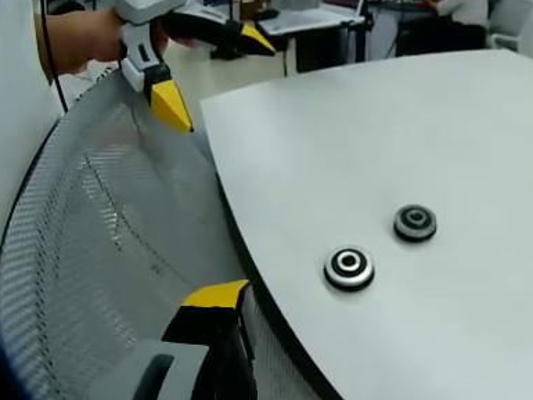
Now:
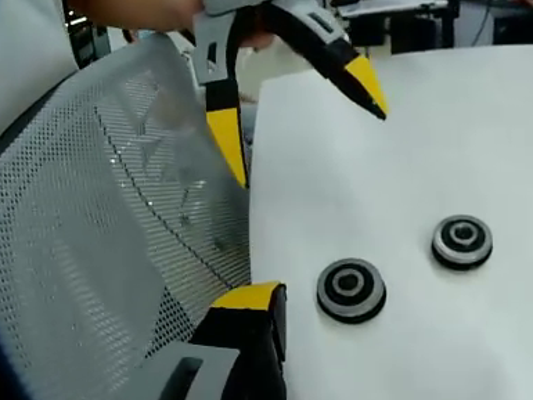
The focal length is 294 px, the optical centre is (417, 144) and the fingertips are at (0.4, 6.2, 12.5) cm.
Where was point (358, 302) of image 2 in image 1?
[357, 275]
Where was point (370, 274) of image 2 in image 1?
[362, 254]
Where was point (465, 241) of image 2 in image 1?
[418, 222]
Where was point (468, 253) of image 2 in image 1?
[421, 230]
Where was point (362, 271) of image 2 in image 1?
[357, 253]
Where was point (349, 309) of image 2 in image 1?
[350, 280]
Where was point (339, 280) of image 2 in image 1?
[342, 259]
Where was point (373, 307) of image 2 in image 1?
[367, 278]
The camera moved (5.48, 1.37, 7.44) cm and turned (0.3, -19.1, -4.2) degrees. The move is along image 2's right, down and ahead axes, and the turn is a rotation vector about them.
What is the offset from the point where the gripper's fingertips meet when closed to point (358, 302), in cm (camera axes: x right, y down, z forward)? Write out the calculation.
Match in image 1: (357, 275)
Lens distortion: large, but it mostly cancels out here
With the camera's turn undone = (357, 275) rotated by (-0.3, 19.1, 4.2) degrees = (447, 274)
Disparity in x = 447 - 358 = 89 px
Pixels from centre = 447 - 417 = 30 px
Depth = (focal length × move right - pixels from centre × move ahead) / disparity = (294 × 5.48 - 30 × 7.44) / 89 = (1611.12 - 223.2) / 89 = 1387.92 / 89 = 15.6 cm
Right of the camera ≈ -3.5 cm
Down from the camera ≈ 9.5 cm
Offset = (right, down, depth) - fingertips = (-3.5, 9.5, 15.6) - (0.4, 6.2, 12.5) = (-3.9, 3.3, 3.1) cm
Is that point where the fingertips would close? no
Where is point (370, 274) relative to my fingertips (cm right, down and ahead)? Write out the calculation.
Match in image 1: (362, 254)
Lens distortion: large, but it mostly cancels out here
With the camera's turn undone = (362, 254) rotated by (-0.3, 19.1, 4.2) degrees = (453, 254)
Disparity in x = 453 - 370 = 83 px
Pixels from centre = 453 - 417 = 36 px
Depth = (focal length × move right - pixels from centre × move ahead) / disparity = (294 × 5.48 - 36 × 7.44) / 83 = (1611.12 - 267.84) / 83 = 1343.28 / 83 = 16.2 cm
Right of the camera ≈ -2.8 cm
Down from the camera ≈ 7.7 cm
Offset = (right, down, depth) - fingertips = (-2.8, 7.7, 16.2) - (0.4, 6.2, 12.5) = (-3.2, 1.5, 3.7) cm
Is that point where the fingertips would close? no
